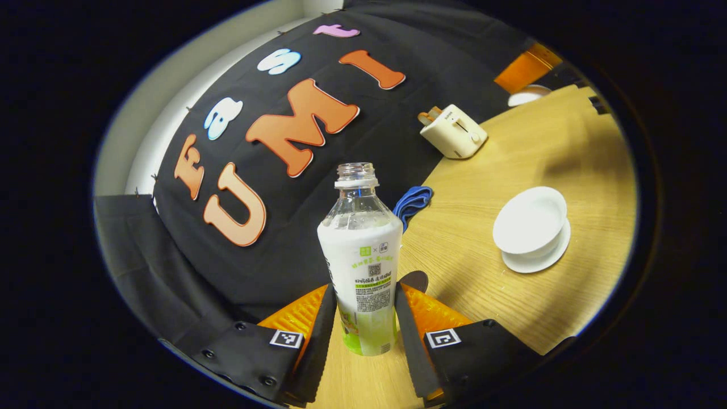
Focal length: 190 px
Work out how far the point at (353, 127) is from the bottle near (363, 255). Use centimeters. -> 58.2
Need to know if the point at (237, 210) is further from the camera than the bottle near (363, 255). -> Yep
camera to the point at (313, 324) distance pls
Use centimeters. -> 8.1
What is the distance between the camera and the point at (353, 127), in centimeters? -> 56.9
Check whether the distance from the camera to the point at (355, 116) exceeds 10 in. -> Yep
